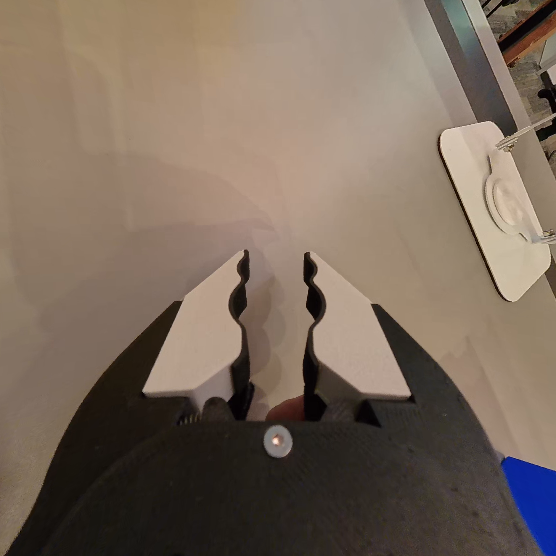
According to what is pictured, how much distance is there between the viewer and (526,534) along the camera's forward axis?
0.04 m

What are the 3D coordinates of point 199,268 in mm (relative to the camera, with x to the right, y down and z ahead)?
(-50, -7, 152)

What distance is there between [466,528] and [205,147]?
0.20 metres

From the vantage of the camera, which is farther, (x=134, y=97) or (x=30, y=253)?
(x=134, y=97)

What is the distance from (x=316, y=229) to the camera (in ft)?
0.64

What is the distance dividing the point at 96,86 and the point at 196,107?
0.06 metres

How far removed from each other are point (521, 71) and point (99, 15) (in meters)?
3.77

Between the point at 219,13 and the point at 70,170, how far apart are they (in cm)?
17.3

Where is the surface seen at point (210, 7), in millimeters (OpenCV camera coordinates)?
(-53, -210, 184)

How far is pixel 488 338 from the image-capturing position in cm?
26.6

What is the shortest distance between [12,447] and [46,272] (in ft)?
0.26

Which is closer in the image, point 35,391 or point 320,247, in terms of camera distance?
point 35,391

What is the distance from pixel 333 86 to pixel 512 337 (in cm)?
34.5

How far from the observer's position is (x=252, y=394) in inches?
5.98

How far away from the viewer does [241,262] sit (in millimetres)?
121

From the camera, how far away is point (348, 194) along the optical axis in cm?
21.4

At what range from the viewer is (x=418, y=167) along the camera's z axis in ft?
0.86

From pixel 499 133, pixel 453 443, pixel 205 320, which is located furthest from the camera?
pixel 499 133

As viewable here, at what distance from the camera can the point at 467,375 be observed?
242mm

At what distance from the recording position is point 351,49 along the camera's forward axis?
9.70 inches

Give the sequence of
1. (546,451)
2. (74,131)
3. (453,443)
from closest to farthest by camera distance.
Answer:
(453,443) < (74,131) < (546,451)

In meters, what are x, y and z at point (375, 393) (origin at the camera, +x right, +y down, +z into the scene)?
(0.026, 0.030, 0.063)

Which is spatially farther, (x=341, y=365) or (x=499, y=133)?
(x=499, y=133)
